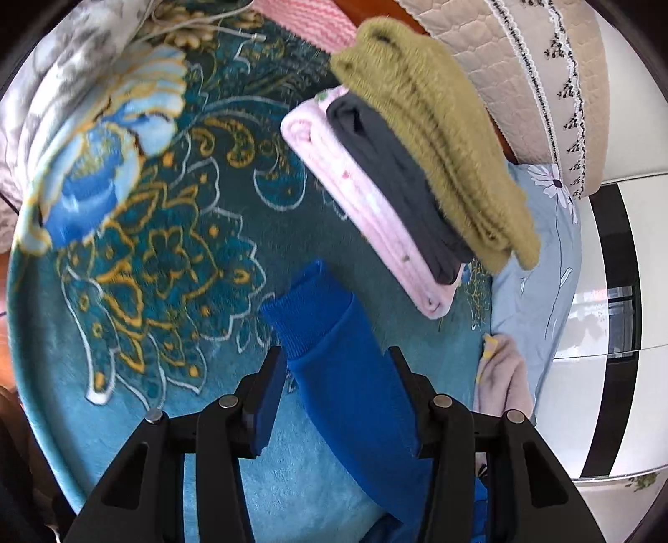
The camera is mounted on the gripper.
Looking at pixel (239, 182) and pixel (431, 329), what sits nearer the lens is pixel (239, 182).
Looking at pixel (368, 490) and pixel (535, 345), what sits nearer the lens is pixel (368, 490).
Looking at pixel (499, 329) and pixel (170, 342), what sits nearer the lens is pixel (170, 342).
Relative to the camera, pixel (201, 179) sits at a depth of 16 cm.
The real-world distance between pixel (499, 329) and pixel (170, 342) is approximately 64 cm.
